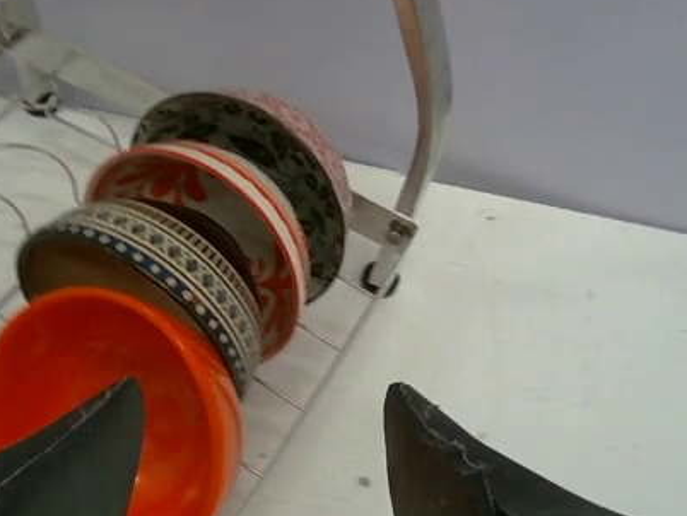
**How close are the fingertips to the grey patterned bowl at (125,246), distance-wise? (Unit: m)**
approximately 0.113 meters

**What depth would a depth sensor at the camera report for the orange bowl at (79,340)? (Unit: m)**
approximately 0.262 meters

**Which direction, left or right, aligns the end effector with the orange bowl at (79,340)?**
left

